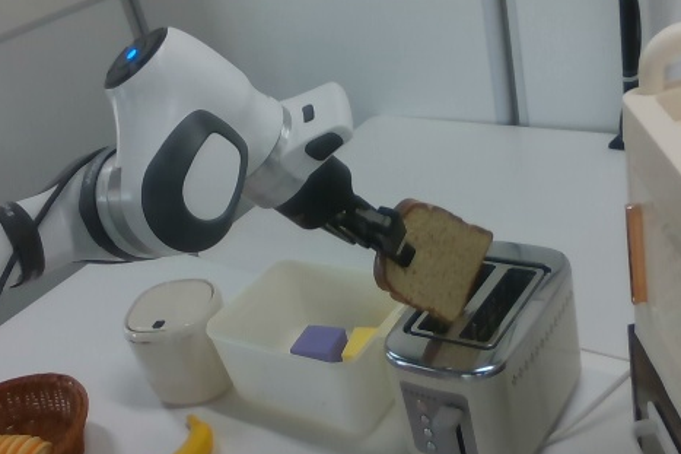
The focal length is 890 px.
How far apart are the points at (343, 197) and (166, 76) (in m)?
0.210
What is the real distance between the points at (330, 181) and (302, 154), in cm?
5.5
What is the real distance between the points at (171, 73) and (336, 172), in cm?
19.2
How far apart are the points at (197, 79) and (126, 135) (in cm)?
7.2
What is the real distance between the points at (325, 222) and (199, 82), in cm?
19.1
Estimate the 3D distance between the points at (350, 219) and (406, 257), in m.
0.097
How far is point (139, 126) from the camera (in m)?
0.688
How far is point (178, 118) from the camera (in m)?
0.694
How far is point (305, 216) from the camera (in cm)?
82.2
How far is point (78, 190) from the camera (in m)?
0.740
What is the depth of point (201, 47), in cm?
71.8
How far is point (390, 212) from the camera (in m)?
0.834
